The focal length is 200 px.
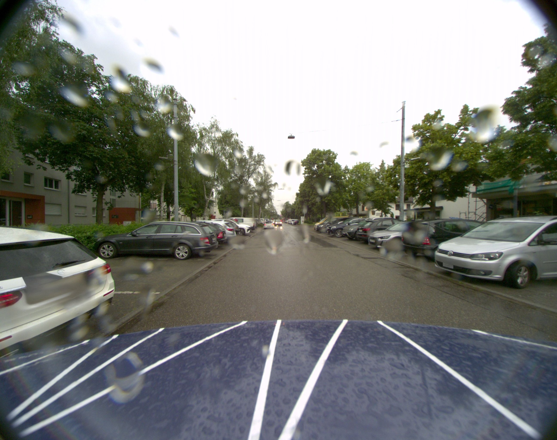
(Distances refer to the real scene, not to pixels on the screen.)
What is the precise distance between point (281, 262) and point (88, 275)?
5.66 m

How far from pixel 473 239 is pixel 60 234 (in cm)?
1388

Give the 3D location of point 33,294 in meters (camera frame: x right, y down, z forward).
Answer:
(-2.58, 0.75, 2.05)

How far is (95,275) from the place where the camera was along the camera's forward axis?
2.84m

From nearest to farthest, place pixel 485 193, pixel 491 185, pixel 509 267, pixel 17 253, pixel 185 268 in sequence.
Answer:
pixel 17 253
pixel 509 267
pixel 185 268
pixel 491 185
pixel 485 193

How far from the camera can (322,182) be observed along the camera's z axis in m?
30.7

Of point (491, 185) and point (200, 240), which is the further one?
point (491, 185)

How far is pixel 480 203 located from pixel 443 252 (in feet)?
85.9

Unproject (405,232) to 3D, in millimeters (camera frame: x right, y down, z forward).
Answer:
(5055, 412, 7875)

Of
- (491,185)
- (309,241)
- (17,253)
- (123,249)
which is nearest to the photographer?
(17,253)

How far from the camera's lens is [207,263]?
25.7ft

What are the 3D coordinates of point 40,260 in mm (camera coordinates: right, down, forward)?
(-2880, 463, 2359)

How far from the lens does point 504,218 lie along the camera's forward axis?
59.1ft

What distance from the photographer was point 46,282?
2.18 m

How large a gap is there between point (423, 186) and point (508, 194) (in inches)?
270

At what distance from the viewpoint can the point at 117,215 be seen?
30.4 meters

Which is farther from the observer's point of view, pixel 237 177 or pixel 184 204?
pixel 237 177

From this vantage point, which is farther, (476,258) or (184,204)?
(184,204)

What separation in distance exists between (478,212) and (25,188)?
47.2 meters

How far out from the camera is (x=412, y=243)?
772cm

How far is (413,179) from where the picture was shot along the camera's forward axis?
16.7 metres

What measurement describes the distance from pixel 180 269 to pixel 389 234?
9.66 m

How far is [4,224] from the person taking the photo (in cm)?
1502
